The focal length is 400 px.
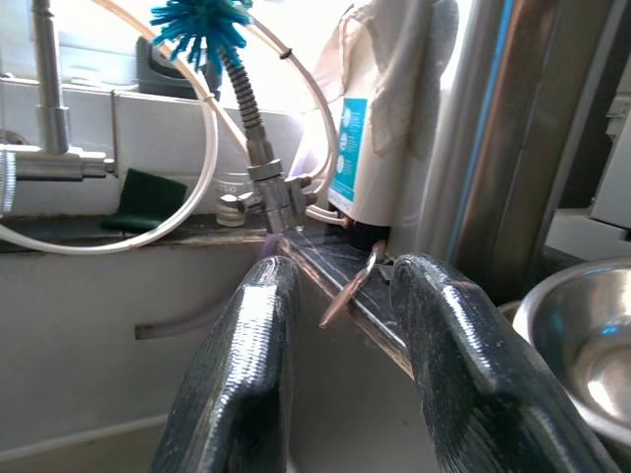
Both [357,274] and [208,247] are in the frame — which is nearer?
[357,274]

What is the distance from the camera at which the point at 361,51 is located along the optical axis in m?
0.37

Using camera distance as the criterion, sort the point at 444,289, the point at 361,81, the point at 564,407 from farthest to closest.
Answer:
the point at 361,81, the point at 444,289, the point at 564,407

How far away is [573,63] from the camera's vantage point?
0.889 ft

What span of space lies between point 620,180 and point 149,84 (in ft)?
1.90

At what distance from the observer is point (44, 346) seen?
37.9 centimetres

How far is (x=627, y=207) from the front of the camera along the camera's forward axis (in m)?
0.49

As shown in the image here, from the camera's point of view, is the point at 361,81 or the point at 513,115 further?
the point at 361,81

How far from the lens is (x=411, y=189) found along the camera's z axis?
34.3 centimetres

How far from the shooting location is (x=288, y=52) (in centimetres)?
32.0

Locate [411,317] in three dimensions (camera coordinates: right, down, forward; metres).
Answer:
(0.022, 0.019, 0.091)

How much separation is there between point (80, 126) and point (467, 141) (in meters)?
0.33

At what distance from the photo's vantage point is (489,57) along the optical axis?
268 mm

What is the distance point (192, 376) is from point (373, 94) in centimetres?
32.7

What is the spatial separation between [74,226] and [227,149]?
173 mm

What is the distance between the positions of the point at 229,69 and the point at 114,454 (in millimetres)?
406

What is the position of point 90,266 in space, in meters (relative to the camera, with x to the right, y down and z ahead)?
(-0.218, 0.030, 0.373)

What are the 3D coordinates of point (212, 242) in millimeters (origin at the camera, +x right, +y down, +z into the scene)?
(-111, 8, 411)

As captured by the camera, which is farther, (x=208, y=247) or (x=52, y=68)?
(x=208, y=247)

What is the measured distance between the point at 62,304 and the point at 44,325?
0.03m

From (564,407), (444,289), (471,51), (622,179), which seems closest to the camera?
(564,407)

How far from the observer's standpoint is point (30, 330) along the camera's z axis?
1.210ft

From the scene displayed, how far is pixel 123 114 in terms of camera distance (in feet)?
1.27
